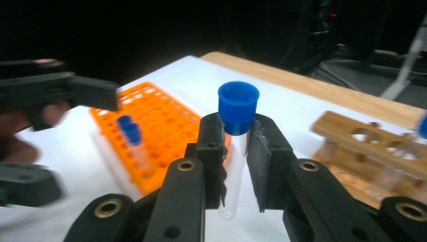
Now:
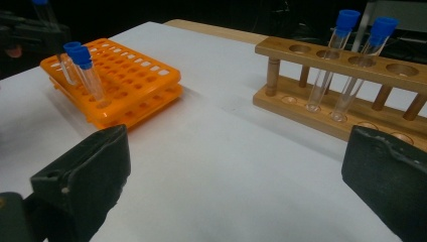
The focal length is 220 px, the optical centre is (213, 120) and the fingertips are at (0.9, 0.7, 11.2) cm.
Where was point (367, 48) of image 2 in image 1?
out of view
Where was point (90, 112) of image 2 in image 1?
[134, 176]
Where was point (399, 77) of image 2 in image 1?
out of view
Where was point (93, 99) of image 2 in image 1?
[137, 164]
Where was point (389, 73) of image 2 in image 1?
out of view
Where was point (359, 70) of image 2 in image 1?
out of view
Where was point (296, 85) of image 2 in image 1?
[352, 158]
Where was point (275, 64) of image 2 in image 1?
[333, 143]
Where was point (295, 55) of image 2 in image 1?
[361, 146]
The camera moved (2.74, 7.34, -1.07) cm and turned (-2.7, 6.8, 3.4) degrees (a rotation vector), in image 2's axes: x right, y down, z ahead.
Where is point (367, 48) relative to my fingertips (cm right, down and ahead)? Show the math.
Same point in image 1: out of view, so can't triangulate
Estimated depth ≈ 19.5 cm
Right of the camera ≈ 13.9 cm
Down from the camera ≈ -6.5 cm
Offset = (right, down, depth) - fingertips = (13.9, -6.5, 19.5) - (0.9, 0.7, 11.2) = (13.0, -7.2, 8.3) cm
Would closing now pinch that exact spot? no
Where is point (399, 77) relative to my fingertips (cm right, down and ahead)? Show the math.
Same point in image 1: out of view, so can't triangulate
Estimated depth ≈ 18.1 cm
Right of the camera ≈ 15.5 cm
Down from the camera ≈ -3.6 cm
Offset = (right, down, depth) - fingertips = (15.5, -3.6, 18.1) - (0.9, 0.7, 11.2) = (14.6, -4.3, 6.9) cm
Would closing now pinch that exact spot? no
